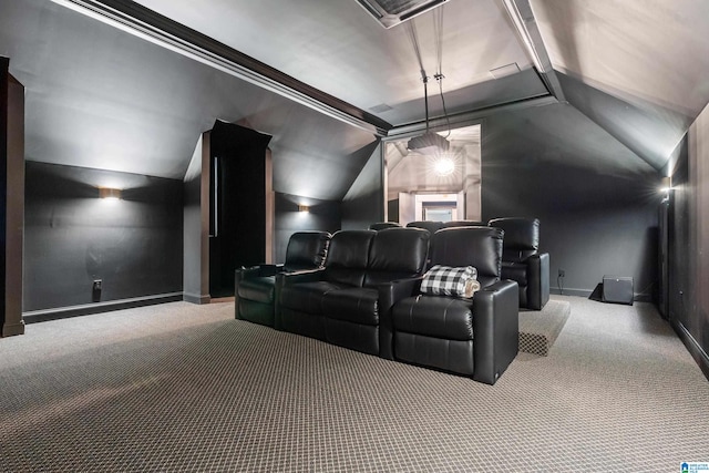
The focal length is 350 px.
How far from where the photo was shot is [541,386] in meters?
2.34

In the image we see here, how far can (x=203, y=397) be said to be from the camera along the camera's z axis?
87.1 inches

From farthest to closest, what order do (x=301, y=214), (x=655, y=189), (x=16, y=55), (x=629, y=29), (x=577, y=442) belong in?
(x=301, y=214)
(x=655, y=189)
(x=16, y=55)
(x=629, y=29)
(x=577, y=442)

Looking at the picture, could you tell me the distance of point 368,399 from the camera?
85.4 inches

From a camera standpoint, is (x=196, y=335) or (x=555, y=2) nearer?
(x=555, y=2)

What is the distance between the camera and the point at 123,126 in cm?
443

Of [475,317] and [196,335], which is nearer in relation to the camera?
[475,317]

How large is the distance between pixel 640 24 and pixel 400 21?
1.82m

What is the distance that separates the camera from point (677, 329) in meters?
3.52

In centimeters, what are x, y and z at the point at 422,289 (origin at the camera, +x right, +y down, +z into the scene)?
(59, 46, 302)

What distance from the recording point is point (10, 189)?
360 cm

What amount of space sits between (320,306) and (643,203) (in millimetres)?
4950

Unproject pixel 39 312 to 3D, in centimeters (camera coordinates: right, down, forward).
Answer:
(-377, 92, 418)

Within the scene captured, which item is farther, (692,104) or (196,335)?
(196,335)

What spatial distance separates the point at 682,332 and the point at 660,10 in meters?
2.85

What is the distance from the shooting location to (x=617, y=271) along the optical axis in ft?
17.0

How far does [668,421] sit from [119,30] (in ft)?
17.4

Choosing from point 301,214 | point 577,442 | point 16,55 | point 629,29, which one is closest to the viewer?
point 577,442

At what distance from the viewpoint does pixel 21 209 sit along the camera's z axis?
368 centimetres

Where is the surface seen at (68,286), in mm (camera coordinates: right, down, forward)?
(-3650, 635, 4445)

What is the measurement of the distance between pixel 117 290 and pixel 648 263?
24.8ft

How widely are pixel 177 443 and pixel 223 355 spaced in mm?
1336

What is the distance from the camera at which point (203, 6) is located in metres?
3.31
